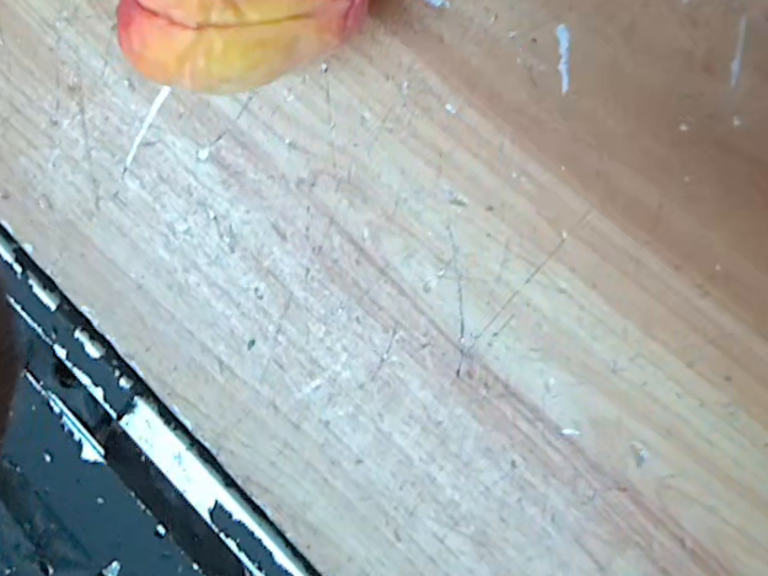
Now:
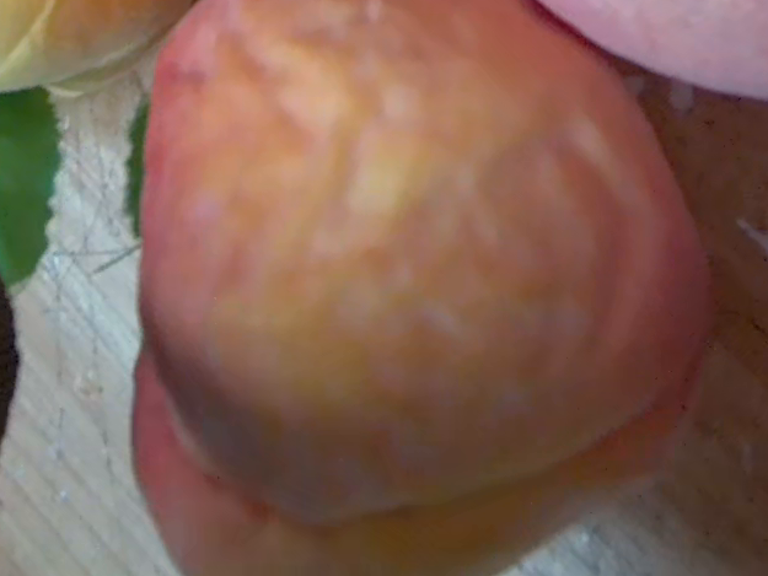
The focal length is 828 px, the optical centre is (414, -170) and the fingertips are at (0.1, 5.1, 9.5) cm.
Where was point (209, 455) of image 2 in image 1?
[153, 2]
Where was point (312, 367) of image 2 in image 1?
out of view
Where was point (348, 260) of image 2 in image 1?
out of view
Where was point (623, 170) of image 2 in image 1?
out of view
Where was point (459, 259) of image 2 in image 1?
out of view
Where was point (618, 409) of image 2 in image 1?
out of view
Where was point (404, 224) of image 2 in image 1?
out of view
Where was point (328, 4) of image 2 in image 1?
out of view
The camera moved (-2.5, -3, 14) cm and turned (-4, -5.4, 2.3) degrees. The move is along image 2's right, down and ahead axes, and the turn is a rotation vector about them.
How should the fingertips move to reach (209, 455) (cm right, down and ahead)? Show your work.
Same point in image 1: (153, 2)
Lens distortion: small
With the camera's turn undone = (153, 2) rotated by (4, 5.4, -2.3) degrees = (245, -53)
Parallax in y = -53 − 455 = -508 px
Pixels from centre = -53 − (-170) = 117 px
Depth = (focal length × move down − pixels from centre × move ahead) ÷ parallax = (828 × (-3) − 117 × 14) ÷ (-508) = (-2484 − 1638) ÷ (-508) = -4122 ÷ (-508) = 8.1 cm
Right of the camera ≈ -2.0 cm
Down from the camera ≈ 5.7 cm
Offset = (right, down, depth) − fingertips = (-2.0, 5.7, 8.1) − (0.1, 5.1, 9.5) = (-2.1, 0.6, -1.4) cm
If I closed now, would that point be between the fingertips? maybe
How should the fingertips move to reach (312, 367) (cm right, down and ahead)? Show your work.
Same point in image 1: out of view, so can't triangulate
Depth ≈ 7.7 cm
Right of the camera ≈ -0.9 cm
Down from the camera ≈ 4.7 cm
Offset = (right, down, depth) − fingertips = (-0.9, 4.7, 7.7) − (0.1, 5.1, 9.5) = (-1.0, -0.4, -1.8) cm
If I closed now, would that point be between the fingertips? maybe
